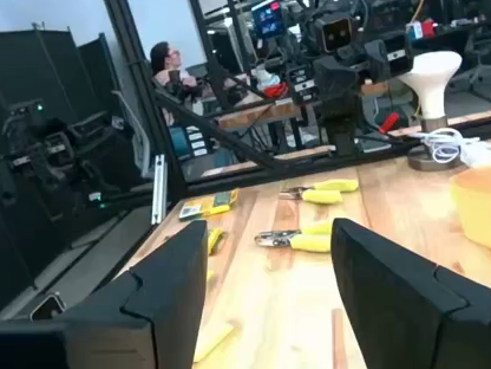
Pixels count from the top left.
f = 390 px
Is the yellow eraser at pixel (211, 337) on the gripper's right or left side? Format: JSON
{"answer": "left"}
How far must the end effector move forward until its tips are level with the yellow eraser at pixel (211, 337) in cm? Format: JSON
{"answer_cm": 20.9}
From the camera's perspective on the wrist, up or down to point at the yellow eraser at pixel (211, 337)? Format: JSON
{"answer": "down"}
